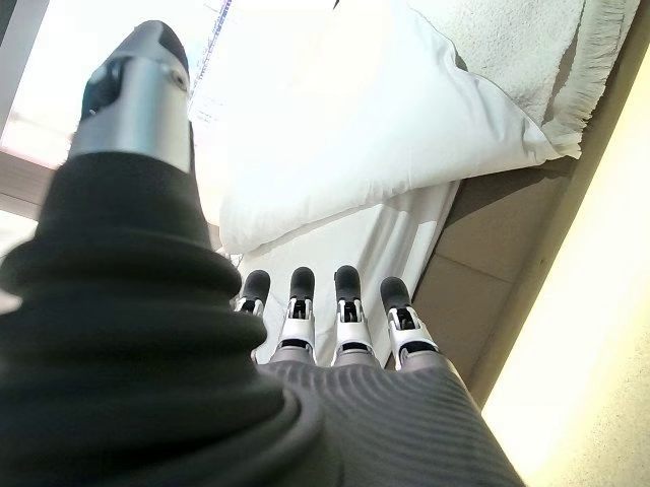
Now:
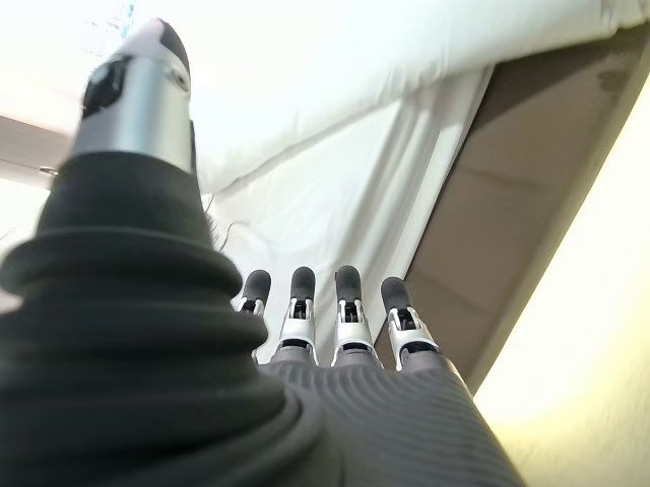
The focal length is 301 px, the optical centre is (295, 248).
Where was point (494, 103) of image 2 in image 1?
[460, 208]
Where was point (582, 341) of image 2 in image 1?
[550, 419]
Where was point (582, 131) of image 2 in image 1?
[525, 236]
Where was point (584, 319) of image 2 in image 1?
[552, 398]
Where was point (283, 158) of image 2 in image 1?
[299, 233]
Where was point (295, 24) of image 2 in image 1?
[311, 135]
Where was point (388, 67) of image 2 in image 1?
[371, 180]
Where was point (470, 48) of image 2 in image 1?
[428, 173]
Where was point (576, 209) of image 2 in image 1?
[529, 298]
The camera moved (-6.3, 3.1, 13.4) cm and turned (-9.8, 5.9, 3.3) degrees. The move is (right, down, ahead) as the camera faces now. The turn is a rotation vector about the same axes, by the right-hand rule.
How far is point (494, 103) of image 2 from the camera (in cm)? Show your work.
Match in image 1: (460, 208)
Lens distortion: small
Corrected for the turn = (460, 208) rotated by (9.8, -5.9, -3.3) degrees = (423, 149)
Shift in x = 423 - 494 = -71 px
Pixels from centre = 423 - 295 = 128 px
Depth = (focal length · move right - pixels from centre · move ahead) / shift = (301 · (-6.3) - 128 · 13.4) / (-71) = (-1896.3 - 1715.2) / (-71) = -3611.5 / (-71) = 50.9 cm
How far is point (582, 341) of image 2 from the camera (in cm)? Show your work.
Match in image 1: (550, 419)
Lens distortion: small
Corrected for the turn = (550, 419) rotated by (9.8, -5.9, -3.3) degrees = (493, 335)
Shift in x = 493 - 582 = -89 px
Pixels from centre = 493 - 295 = 198 px
Depth = (focal length · move right - pixels from centre · move ahead) / shift = (301 · (-6.3) - 198 · 13.4) / (-89) = (-1896.3 - 2653.2) / (-89) = -4549.5 / (-89) = 51.1 cm
